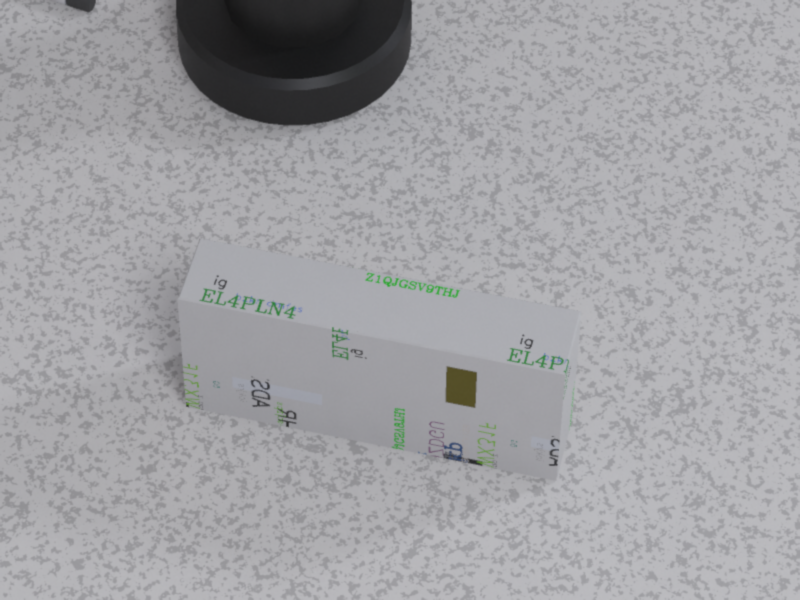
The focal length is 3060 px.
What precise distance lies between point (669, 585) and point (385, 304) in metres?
0.184

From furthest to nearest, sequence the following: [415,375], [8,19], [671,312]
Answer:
[8,19], [671,312], [415,375]

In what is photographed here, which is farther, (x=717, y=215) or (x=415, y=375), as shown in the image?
(x=717, y=215)

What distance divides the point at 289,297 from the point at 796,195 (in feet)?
0.978

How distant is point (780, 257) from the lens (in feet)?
5.004

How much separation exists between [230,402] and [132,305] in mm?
85

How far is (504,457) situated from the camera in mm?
1435

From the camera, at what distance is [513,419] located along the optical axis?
1.409 metres

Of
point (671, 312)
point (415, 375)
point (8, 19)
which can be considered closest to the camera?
point (415, 375)

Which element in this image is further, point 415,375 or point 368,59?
point 368,59

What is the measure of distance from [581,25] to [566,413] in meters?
0.282

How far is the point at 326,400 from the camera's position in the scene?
1.433 m

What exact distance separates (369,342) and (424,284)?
39 millimetres

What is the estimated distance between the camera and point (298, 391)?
1433 millimetres

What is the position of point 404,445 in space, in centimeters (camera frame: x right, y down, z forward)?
(0.2, 6.9, 144.6)

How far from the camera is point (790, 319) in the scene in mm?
1501

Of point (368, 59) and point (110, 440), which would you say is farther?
point (368, 59)

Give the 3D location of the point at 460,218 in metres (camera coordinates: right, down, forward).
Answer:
(0.030, -0.041, 1.539)

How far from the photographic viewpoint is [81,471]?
144.2 centimetres

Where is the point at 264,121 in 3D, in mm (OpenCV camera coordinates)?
(-70, -92, 1571)

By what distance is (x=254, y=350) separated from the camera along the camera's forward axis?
1.415 meters

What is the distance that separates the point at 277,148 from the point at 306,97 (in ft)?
0.105

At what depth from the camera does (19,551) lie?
1.414 meters
